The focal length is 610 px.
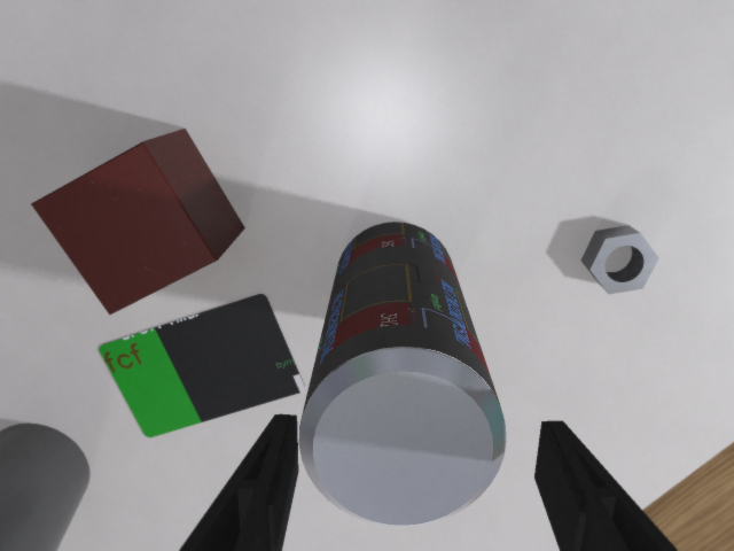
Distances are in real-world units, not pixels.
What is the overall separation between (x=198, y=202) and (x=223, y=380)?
10.0cm

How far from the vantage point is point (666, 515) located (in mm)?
1059

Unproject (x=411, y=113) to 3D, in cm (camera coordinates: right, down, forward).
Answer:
(1.8, -6.8, 25.5)

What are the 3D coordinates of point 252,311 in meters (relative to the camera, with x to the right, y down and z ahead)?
(-0.053, 0.017, 0.285)

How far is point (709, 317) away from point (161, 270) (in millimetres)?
243

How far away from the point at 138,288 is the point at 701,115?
238 mm

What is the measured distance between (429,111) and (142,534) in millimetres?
264

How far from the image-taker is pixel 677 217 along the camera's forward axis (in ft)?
0.872

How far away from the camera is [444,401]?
0.147 metres

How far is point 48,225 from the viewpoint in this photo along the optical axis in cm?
22.4

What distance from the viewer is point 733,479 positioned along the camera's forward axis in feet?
3.382

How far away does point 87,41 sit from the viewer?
25.0 centimetres

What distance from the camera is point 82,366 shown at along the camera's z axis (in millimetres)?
298

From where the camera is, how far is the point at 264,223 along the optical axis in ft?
0.892
